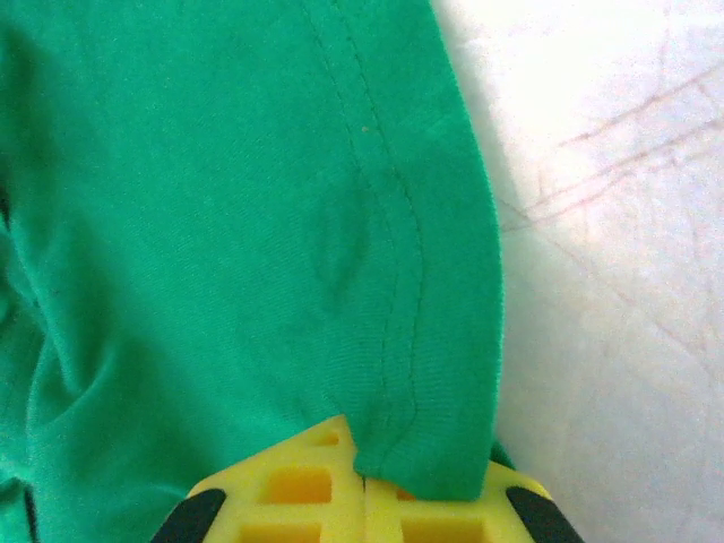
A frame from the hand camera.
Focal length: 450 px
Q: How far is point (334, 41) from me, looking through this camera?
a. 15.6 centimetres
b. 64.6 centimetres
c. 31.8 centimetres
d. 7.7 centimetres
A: d
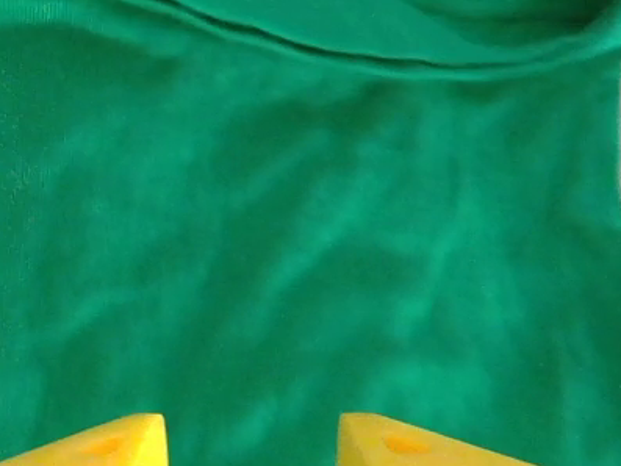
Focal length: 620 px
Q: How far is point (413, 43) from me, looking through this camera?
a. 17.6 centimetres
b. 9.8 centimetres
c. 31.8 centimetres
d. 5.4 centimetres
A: a
